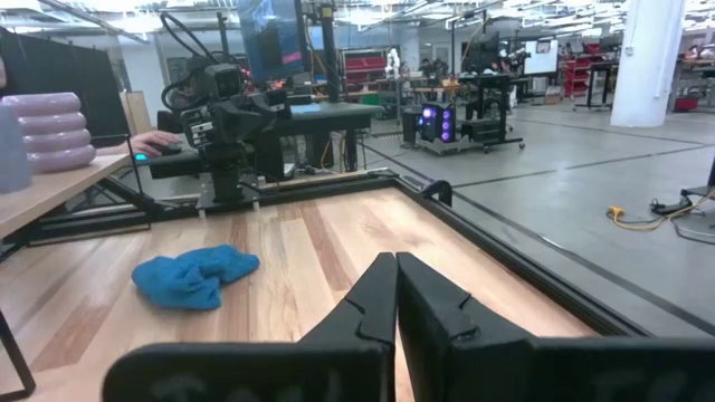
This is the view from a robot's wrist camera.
From where this photo was taken, how far away is the surface at (286,315)? Measure in m. Roughly is fine. About 0.4 m.
what is distance of the surface at (62,121) to the camera
Measure in m. Roughly is fine. About 0.5 m.
Can you see whether the surface at (575,107) or the surface at (654,206) is farther from the camera? The surface at (575,107).
Let me check the distance from the surface at (654,206) to the surface at (575,107). Measure in m. Roughly is fine. About 4.4 m.
What is the depth value of the surface at (297,126)? Measure in m. Roughly is fine. About 1.2 m.
Tell me how far it is between the surface at (297,126) and the surface at (62,121). Measure in m. Roughly is fine. About 0.7 m.
What distance is the surface at (480,91) from the camera at? Measure in m. Roughly is fine. About 4.8 m.
For this image, is the surface at (64,20) less than 2.8 m away from the camera? Return a boolean. False
